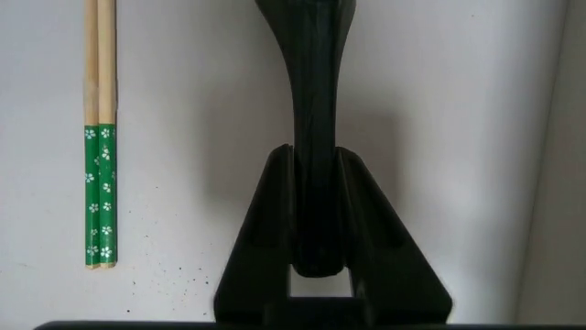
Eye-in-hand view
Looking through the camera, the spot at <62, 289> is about 168 millimeters away.
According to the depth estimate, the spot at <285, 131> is 162 millimeters from the camera.
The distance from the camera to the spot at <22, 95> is 166 millimeters.
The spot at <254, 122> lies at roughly 163 millimeters from the camera.
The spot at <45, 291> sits 168 millimeters from the camera.
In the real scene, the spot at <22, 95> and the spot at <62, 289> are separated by 111 millimeters, point to point.
